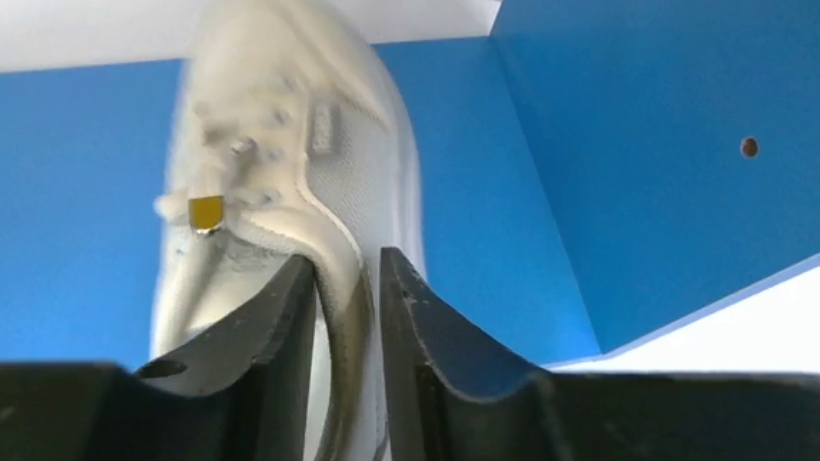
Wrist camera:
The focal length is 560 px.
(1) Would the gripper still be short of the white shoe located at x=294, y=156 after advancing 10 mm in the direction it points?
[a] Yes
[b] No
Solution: [a] Yes
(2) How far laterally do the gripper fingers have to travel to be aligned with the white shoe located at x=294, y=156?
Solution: Left 15 mm.
